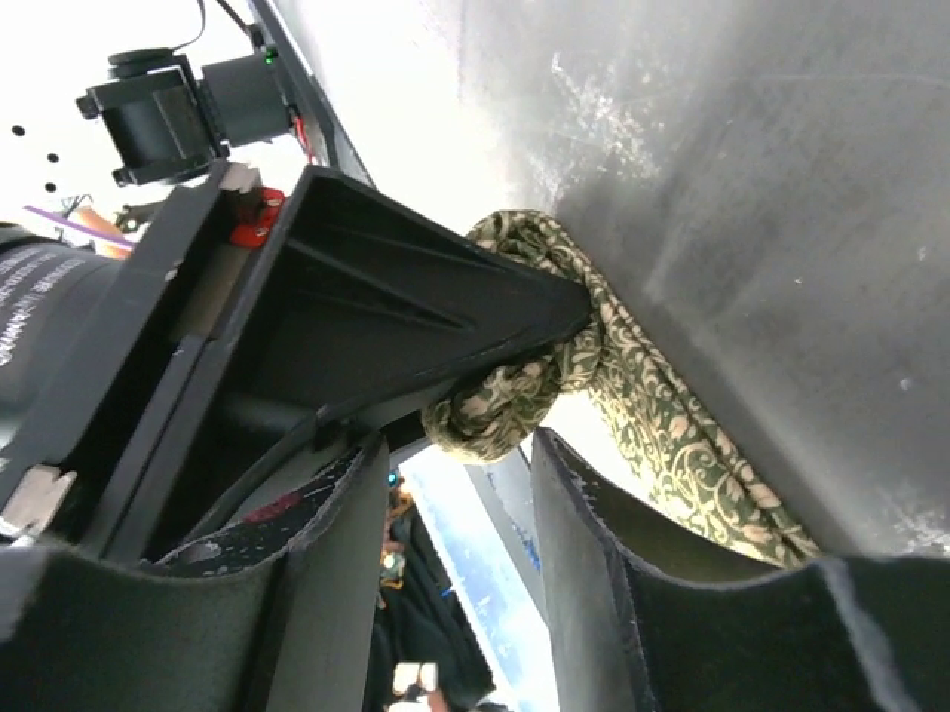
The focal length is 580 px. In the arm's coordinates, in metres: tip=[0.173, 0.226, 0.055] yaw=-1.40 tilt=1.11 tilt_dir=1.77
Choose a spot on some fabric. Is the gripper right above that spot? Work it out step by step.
Fabric: pixel (698, 475)
Going straight down, the gripper lands at: (460, 439)
Offset right in the picture ≈ 0.038 m
Offset up in the picture ≈ 0.011 m, ignoring height (the point only appears below the landing spot because of the viewpoint)
Picture right, in the arm's axes = (cos(yaw), sin(yaw)) = (cos(-1.40), sin(-1.40)) = (0.170, -0.985)
Picture up, in the arm's axes = (-sin(yaw), cos(yaw)) = (0.985, 0.170)
Move = offset right * picture right + offset up * picture up = 0.038 * (0.170, -0.985) + 0.011 * (0.985, 0.170) = (0.017, -0.036) m
Target = tip + move = (0.173, 0.226) + (0.017, -0.036) = (0.190, 0.190) m
Length of the move = sqrt(0.017^2 + (-0.036)^2) = 0.040 m
Lined up (within 0.02 m)? 0.040 >= 0.02, so no
